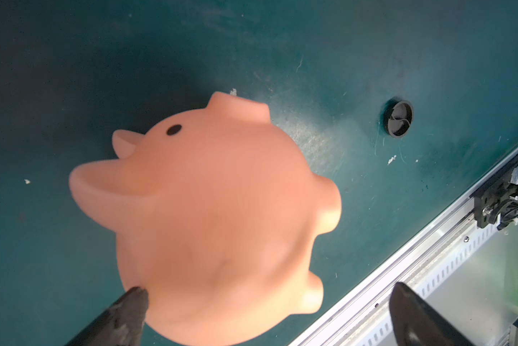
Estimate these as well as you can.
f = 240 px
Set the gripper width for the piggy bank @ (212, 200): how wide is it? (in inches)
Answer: 4 inches.
